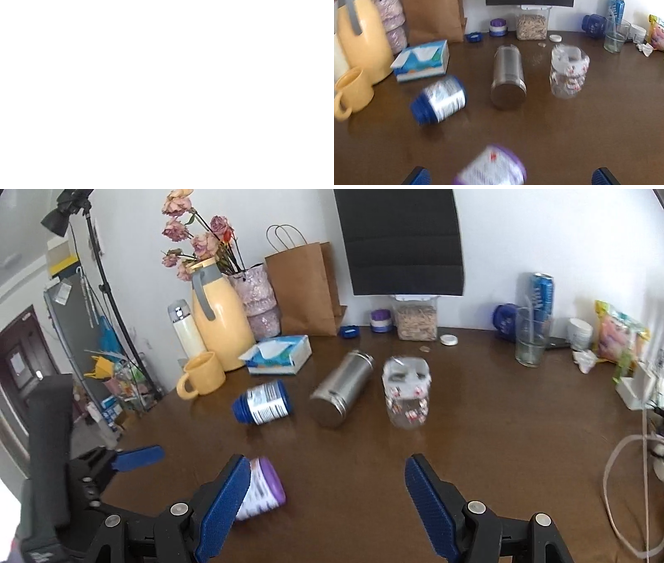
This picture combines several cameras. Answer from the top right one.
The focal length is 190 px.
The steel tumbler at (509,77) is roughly 5.6 cm across.
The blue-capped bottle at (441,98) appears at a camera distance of 30.0 cm.
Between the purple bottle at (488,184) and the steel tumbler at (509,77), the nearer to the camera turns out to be the purple bottle.
